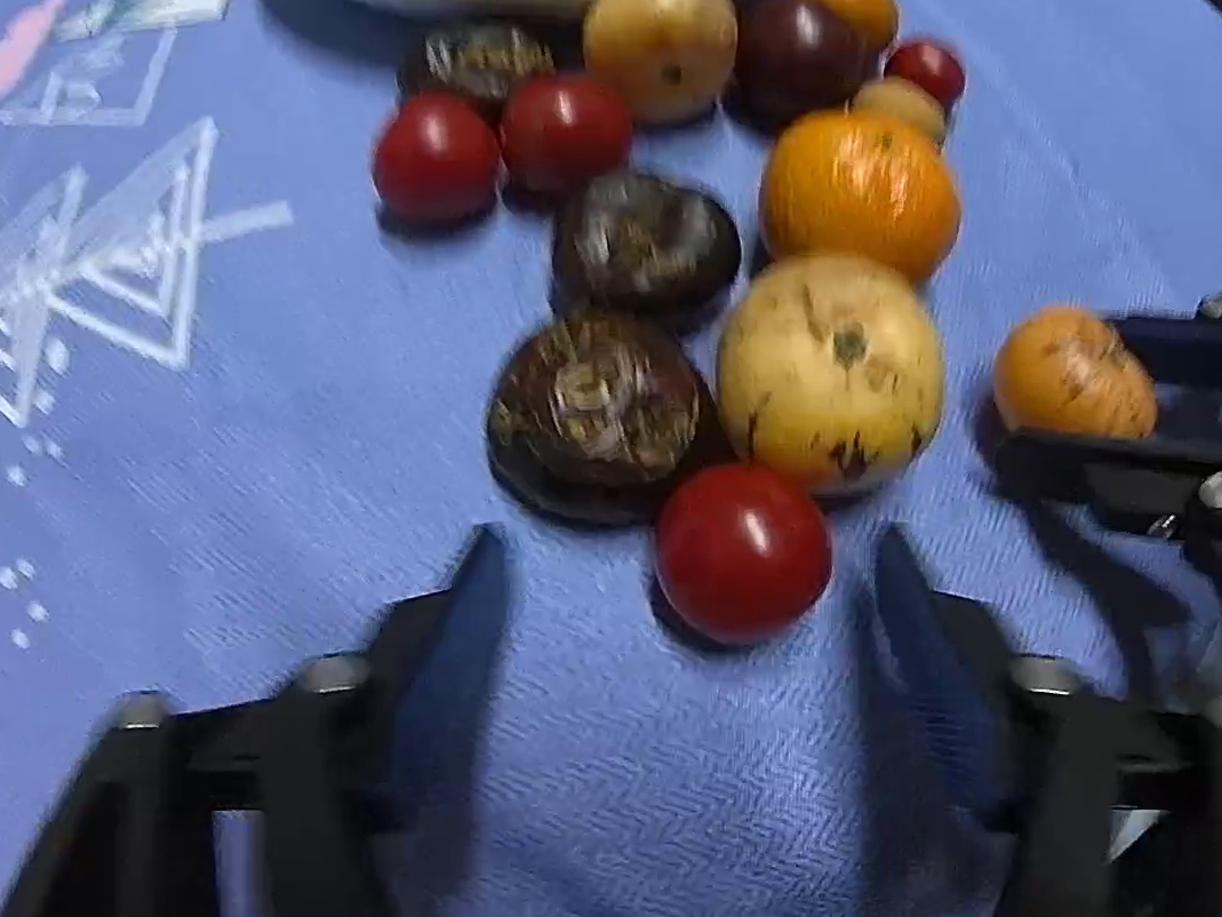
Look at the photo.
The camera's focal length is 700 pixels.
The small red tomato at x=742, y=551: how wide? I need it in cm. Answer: About 3.0 cm
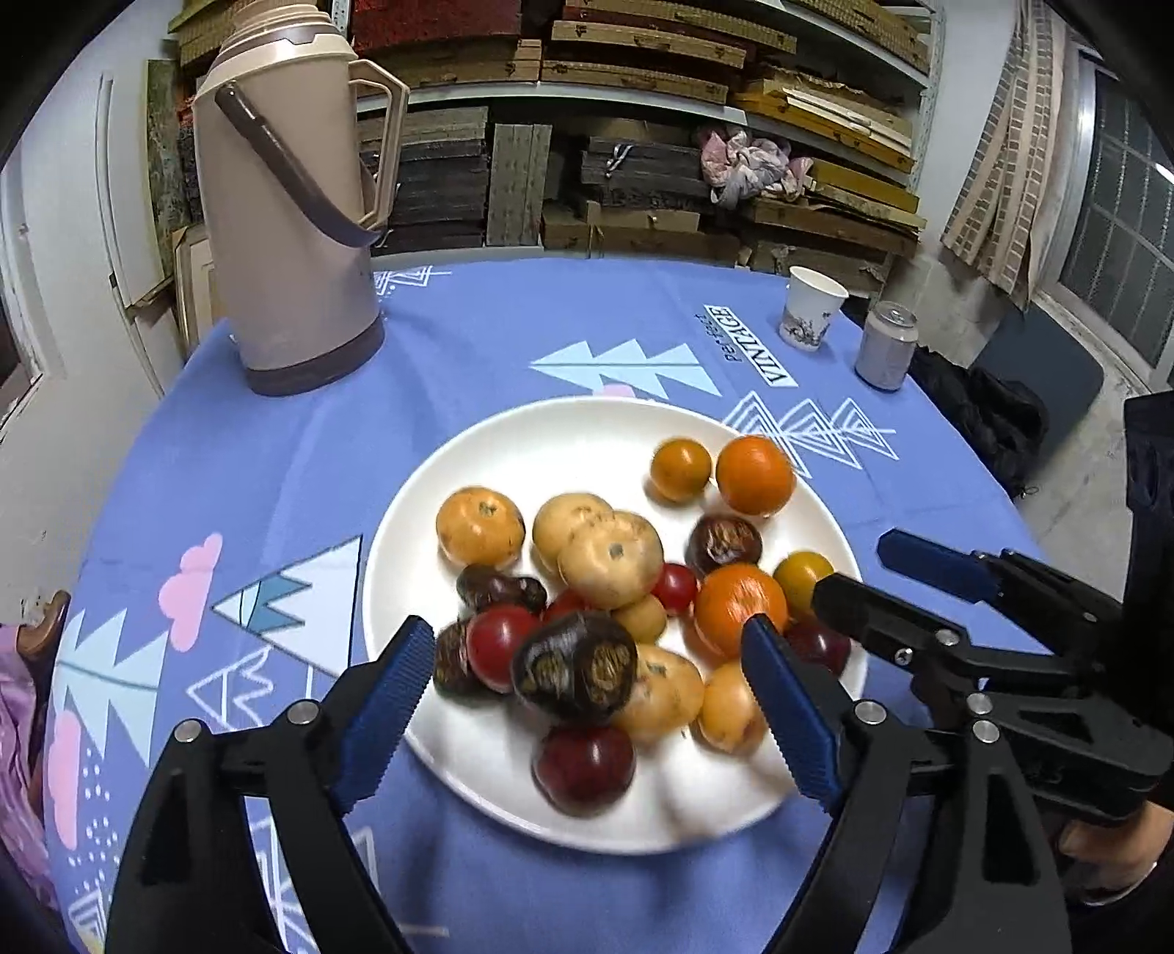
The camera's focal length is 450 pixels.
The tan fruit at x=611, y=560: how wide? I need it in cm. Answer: About 4.1 cm
